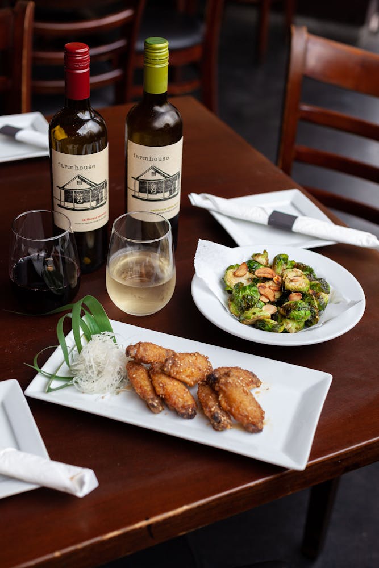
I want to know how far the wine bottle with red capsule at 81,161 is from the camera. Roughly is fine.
113 centimeters
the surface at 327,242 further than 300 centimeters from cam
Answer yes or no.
no
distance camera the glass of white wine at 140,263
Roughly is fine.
113 centimeters
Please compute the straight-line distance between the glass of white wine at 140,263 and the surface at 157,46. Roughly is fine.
25 centimeters
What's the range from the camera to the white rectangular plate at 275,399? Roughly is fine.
106 centimeters
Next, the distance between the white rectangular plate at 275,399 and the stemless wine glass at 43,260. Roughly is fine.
31 centimeters
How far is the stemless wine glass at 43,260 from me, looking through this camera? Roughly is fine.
113 centimeters
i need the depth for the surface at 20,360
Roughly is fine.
111 centimeters
